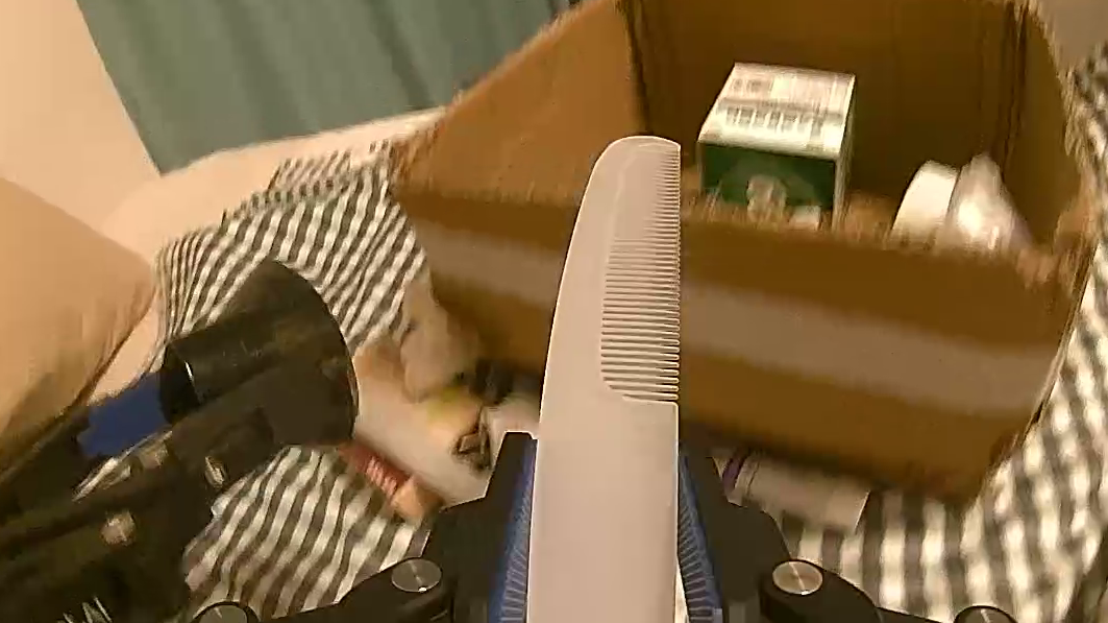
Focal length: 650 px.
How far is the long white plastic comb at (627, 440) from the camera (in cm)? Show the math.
Real span ≈ 2.6 cm
Opposite edges: (538, 438), (678, 442)
Span in the image = √((678 - 538)² + (442 - 438)²) = 140 px
Distance from the camera = focal length × real span / span in the image = 650 × 2.6 / 140 = 12.1 cm
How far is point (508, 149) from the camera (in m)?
0.34
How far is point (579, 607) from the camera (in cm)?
10.4
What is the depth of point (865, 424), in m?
0.23
